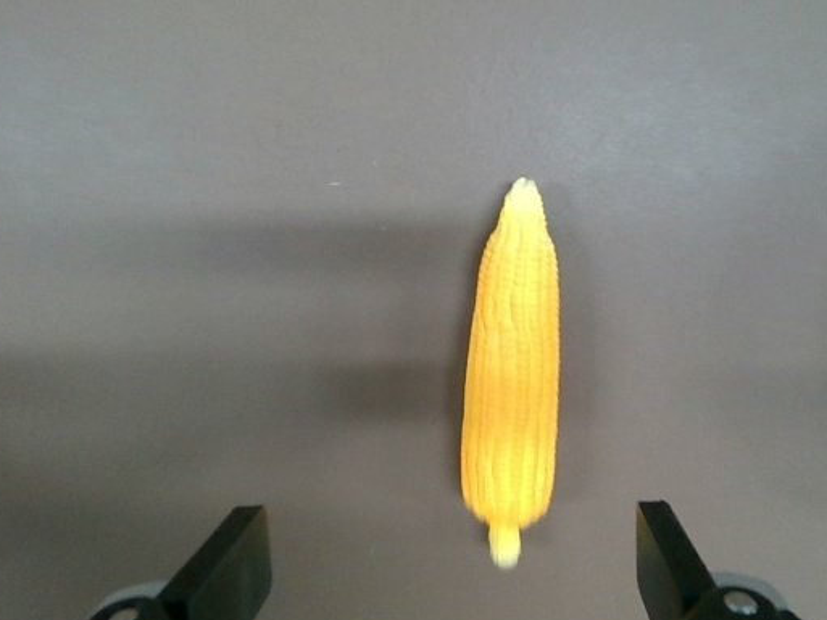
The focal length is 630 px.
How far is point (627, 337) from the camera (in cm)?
34.0
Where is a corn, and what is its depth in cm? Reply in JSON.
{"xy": [511, 400], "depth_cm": 30.2}
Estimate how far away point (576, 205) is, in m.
0.329
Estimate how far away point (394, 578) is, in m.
0.369
